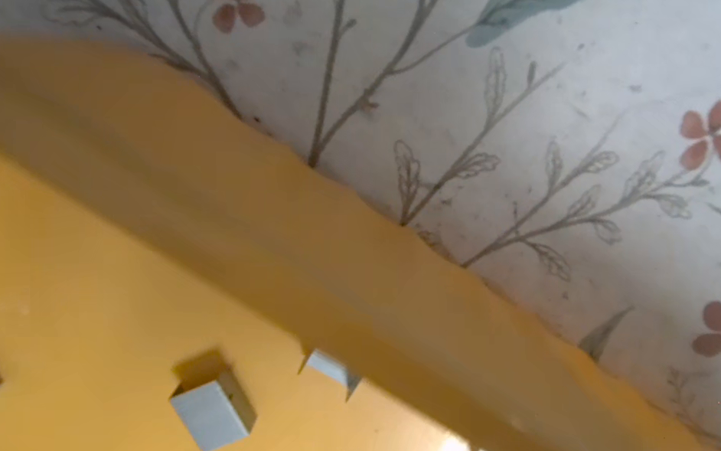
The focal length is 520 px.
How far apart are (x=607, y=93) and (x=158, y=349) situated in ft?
0.38

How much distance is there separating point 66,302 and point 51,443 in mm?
39

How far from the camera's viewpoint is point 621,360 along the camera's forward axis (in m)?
0.12

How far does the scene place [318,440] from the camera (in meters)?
0.14

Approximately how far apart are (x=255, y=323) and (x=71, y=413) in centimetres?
5.2

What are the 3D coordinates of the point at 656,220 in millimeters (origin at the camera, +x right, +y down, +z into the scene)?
(68, -1, 109)

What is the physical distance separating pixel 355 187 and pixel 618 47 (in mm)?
63

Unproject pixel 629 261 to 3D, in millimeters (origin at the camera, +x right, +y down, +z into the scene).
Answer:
(63, 8, 113)

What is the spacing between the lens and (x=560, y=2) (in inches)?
3.82

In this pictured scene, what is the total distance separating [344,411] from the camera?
0.13 meters

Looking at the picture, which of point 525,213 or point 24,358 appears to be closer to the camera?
point 525,213

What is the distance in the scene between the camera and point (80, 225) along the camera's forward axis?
0.12 meters

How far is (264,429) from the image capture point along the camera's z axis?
0.14 m

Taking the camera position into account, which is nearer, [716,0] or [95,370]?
[716,0]

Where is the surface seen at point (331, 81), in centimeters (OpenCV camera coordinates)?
(-0.5, -2.8, 10.9)

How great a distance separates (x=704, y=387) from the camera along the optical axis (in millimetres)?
122

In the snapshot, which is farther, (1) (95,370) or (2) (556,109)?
(1) (95,370)

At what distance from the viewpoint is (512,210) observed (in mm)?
113

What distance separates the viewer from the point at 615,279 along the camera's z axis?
0.12 m

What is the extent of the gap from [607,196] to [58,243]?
122 mm
